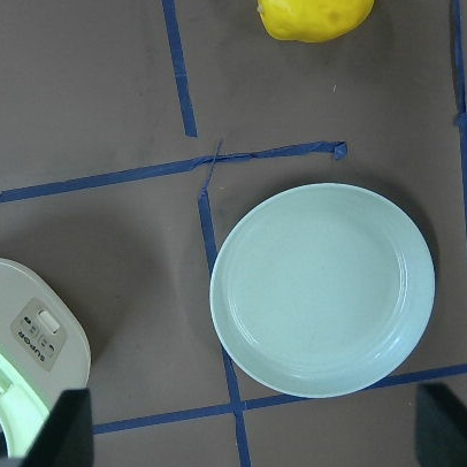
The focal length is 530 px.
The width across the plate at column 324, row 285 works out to 19.6cm.
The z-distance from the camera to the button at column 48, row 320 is 41.3cm.
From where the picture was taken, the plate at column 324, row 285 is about 47.7cm away.
